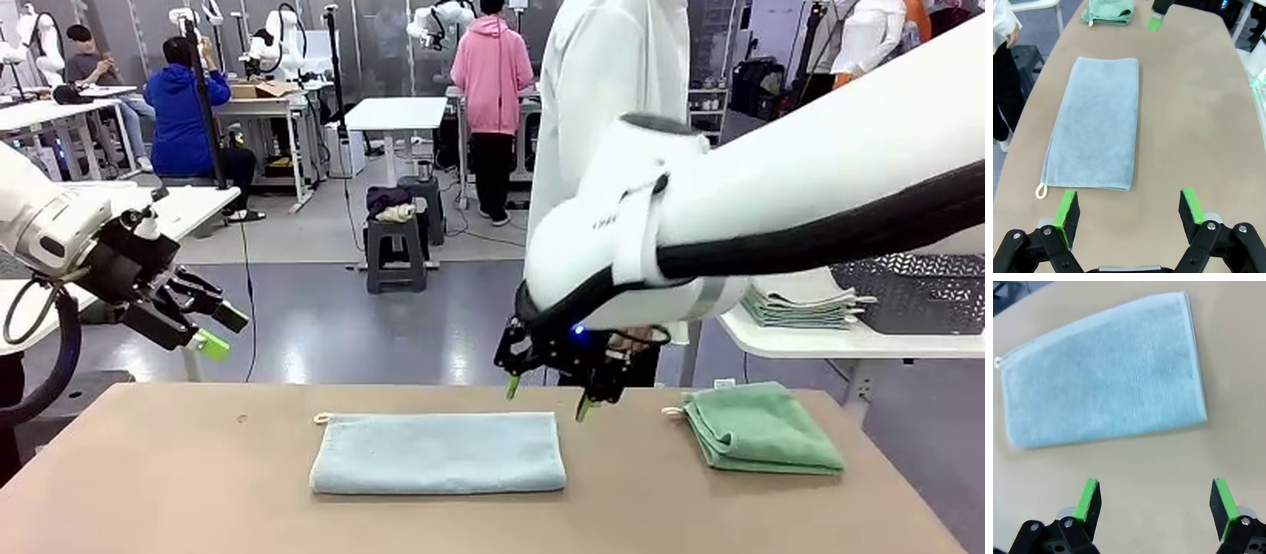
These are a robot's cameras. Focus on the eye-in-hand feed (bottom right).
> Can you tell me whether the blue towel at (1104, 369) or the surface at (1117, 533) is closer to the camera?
blue towel at (1104, 369)
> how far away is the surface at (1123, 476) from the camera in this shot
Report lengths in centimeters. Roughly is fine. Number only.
33
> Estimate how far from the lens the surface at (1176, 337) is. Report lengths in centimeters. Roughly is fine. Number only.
26
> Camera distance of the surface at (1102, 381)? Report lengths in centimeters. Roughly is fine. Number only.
31
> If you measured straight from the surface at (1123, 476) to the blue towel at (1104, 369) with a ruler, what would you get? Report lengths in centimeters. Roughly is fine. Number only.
16
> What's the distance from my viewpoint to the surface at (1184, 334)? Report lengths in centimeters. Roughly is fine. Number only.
26
